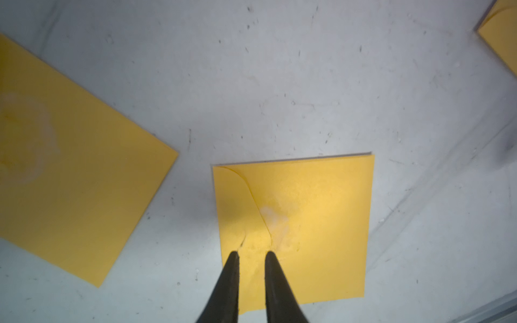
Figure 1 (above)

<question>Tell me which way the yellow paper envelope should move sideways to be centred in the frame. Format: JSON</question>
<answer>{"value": "right"}</answer>
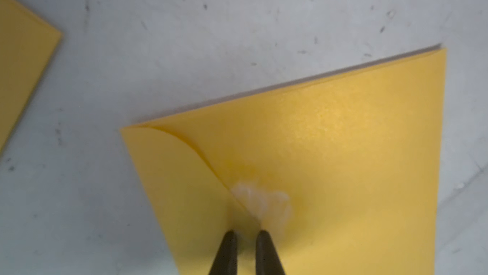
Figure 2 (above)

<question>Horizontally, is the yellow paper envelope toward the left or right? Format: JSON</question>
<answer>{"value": "right"}</answer>
